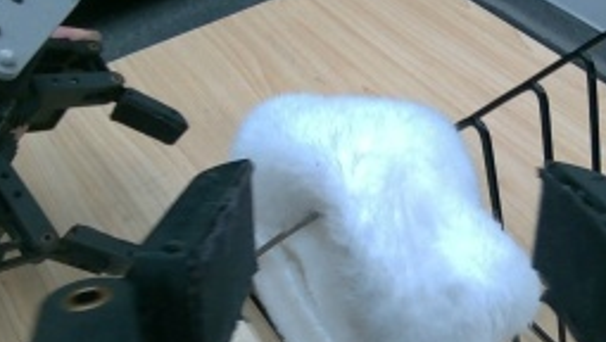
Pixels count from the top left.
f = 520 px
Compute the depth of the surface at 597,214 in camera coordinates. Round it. 3 inches
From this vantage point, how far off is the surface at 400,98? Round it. 17 inches
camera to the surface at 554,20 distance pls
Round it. 56 inches
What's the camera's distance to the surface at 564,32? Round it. 56 inches
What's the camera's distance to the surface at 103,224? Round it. 14 inches
